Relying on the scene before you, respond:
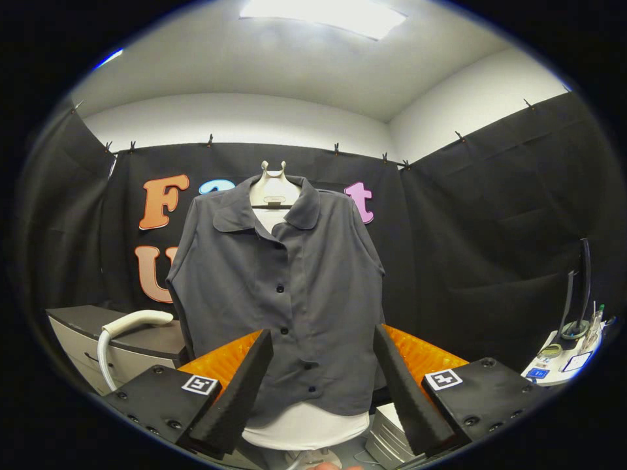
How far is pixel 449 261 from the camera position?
1019mm

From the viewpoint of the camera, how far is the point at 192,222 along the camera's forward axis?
40.7 cm

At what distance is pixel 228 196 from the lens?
45.0 centimetres

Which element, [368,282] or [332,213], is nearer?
[368,282]

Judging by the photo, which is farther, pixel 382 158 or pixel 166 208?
pixel 382 158

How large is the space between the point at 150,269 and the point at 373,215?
1299 millimetres

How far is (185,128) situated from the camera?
3.892 feet

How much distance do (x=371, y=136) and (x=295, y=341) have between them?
6.848ft

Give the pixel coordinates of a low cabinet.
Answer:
[88, 327]

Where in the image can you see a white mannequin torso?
(307, 427)

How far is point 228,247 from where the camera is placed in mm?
403

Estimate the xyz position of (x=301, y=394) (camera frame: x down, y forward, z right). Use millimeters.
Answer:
(383, 327, -30)

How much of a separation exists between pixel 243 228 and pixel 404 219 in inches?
44.18

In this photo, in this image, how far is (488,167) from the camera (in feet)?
2.614

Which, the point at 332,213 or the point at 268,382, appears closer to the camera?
the point at 268,382

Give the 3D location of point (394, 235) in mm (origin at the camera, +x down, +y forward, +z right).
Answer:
(-1, 1226, 485)

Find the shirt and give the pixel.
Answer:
(281, 294)

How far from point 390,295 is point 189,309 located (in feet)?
3.517

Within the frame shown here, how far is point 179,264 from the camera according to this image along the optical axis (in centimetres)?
35.6

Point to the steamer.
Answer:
(130, 320)

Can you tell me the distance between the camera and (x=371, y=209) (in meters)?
1.237
